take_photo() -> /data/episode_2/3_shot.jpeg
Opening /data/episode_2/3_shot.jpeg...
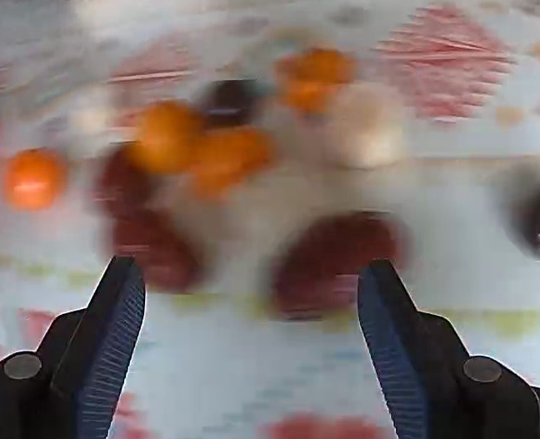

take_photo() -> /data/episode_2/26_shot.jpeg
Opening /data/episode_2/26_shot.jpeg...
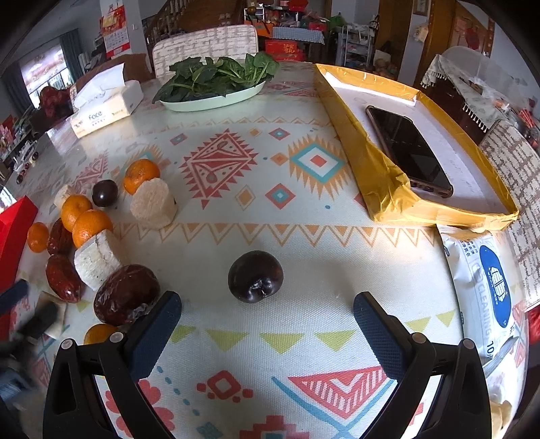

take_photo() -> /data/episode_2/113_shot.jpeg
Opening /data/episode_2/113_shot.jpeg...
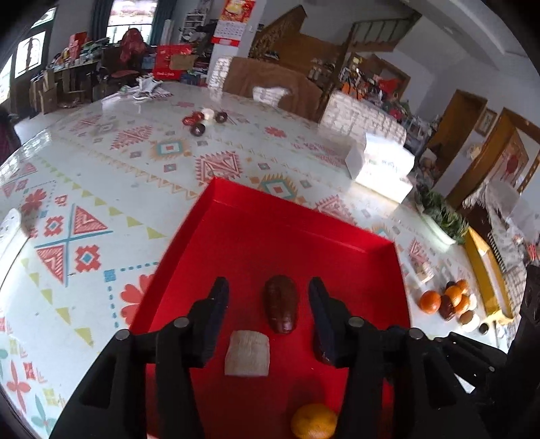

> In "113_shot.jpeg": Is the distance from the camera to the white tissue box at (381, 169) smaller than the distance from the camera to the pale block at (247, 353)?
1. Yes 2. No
2
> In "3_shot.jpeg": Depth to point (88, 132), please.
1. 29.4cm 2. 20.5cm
1
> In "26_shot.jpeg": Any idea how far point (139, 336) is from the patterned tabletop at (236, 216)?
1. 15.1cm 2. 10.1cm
2
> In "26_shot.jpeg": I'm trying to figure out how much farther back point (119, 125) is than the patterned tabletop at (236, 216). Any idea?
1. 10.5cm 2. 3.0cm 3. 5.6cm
1
